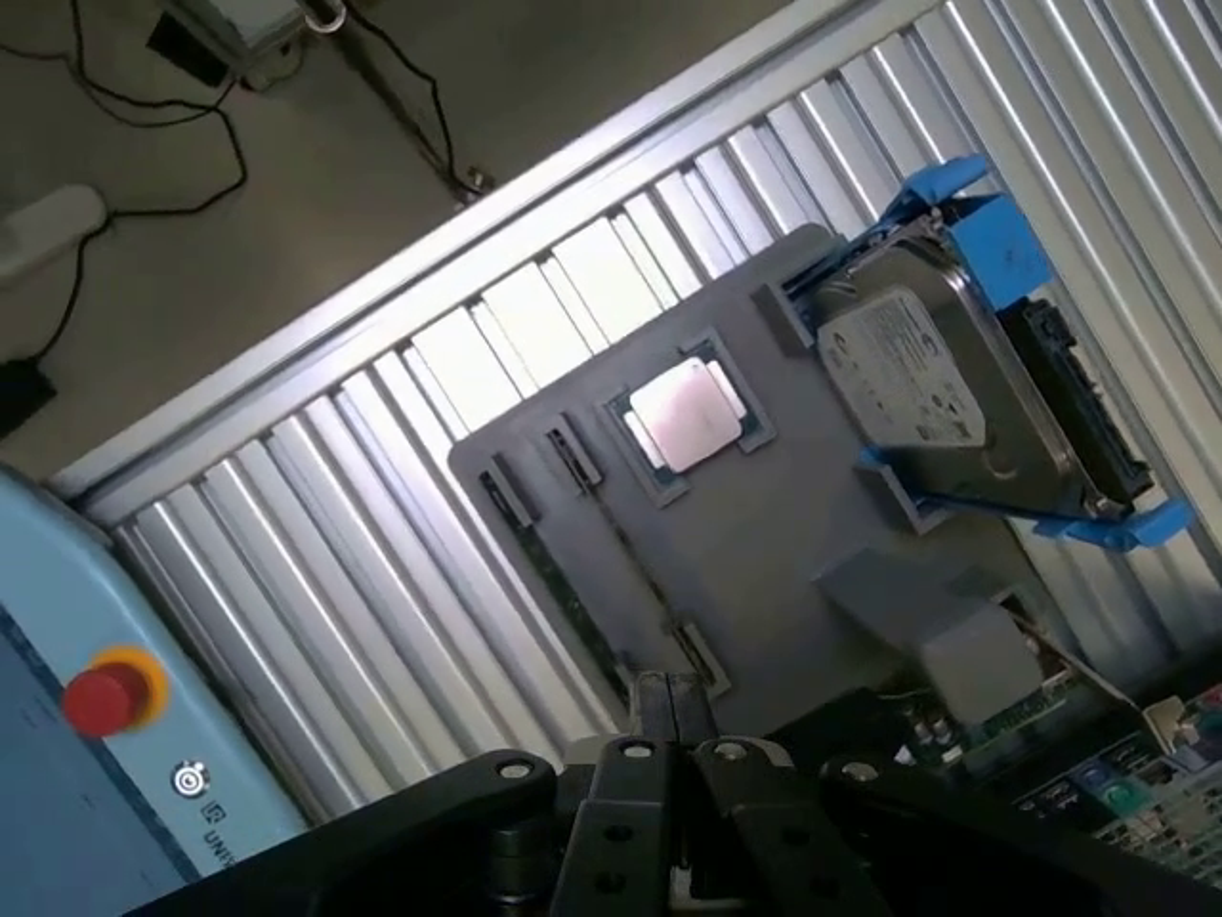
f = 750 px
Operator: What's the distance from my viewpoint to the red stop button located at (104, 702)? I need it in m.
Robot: 0.309 meters
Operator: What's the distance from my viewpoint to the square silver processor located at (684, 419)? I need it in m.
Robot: 0.338 meters
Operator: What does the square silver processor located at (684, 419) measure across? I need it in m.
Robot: 0.050 meters
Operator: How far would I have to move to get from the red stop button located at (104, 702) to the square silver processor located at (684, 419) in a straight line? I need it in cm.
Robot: 27.3 centimeters
